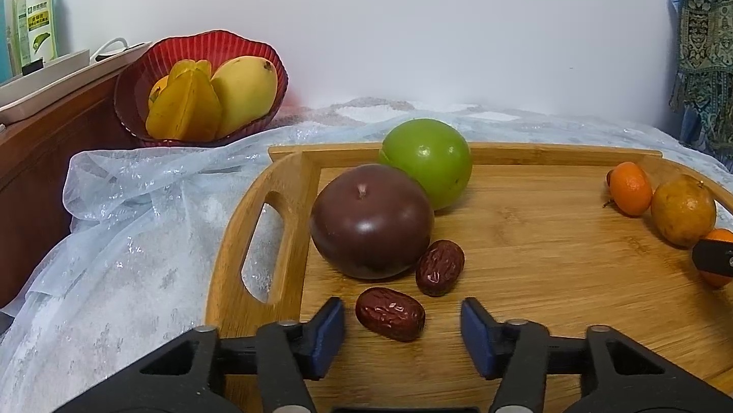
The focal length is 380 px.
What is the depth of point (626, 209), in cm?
24.9
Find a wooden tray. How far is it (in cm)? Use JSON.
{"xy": [555, 258], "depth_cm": 21.7}
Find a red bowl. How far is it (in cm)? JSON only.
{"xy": [216, 47], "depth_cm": 43.7}
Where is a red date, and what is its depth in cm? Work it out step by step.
Pixel: (385, 311)
Edge pixels: (357, 300), (423, 326)
Size in the image = sqrt((423 - 357)^2 + (326 - 300)^2) = 71 px
True size: about 3.1 cm
Distance from the camera = focal length * true size / size in the image = 380 * 3.1 / 71 = 16.6 cm
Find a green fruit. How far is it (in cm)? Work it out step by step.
Pixel: (425, 148)
Edge pixels: (396, 127), (465, 187)
Size in the image = sqrt((465 - 396)^2 + (187 - 127)^2) = 91 px
True size: about 5.7 cm
Distance from the camera = focal length * true size / size in the image = 380 * 5.7 / 91 = 23.8 cm
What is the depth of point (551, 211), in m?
0.260
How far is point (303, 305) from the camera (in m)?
0.181
